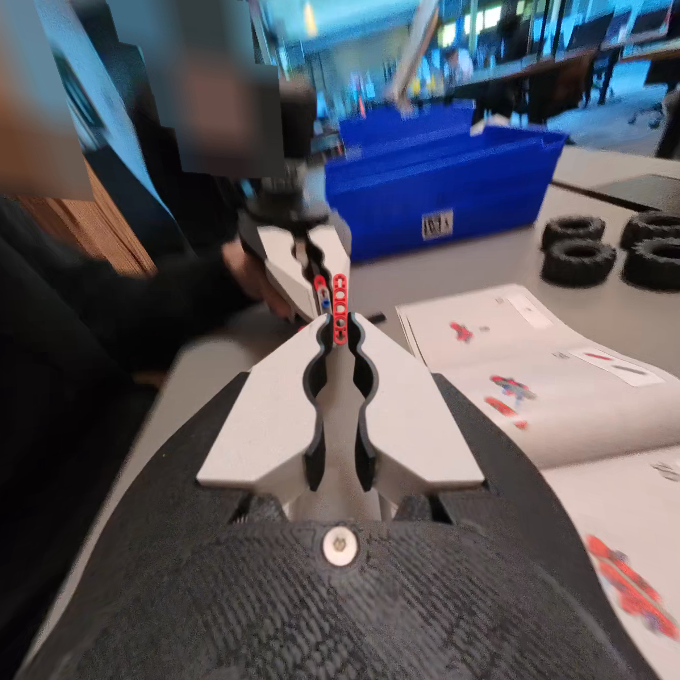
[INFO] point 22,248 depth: 12 inches
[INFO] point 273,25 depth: 174 inches
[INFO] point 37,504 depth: 9 inches
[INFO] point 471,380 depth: 8 inches
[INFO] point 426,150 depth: 20 inches
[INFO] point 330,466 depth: 8 inches
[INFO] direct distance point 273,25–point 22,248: 245 inches
